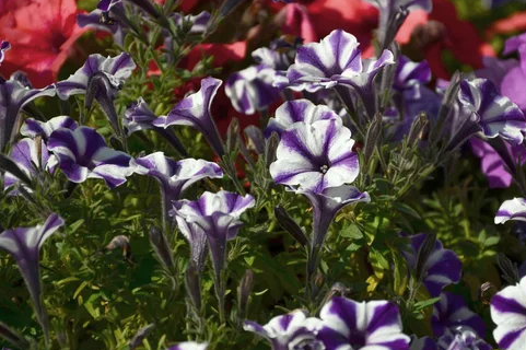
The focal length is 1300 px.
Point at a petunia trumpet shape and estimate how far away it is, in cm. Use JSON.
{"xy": [362, 334], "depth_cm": 62.8}
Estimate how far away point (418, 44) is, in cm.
96.9
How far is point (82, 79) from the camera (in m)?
0.711
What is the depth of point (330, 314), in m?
0.624
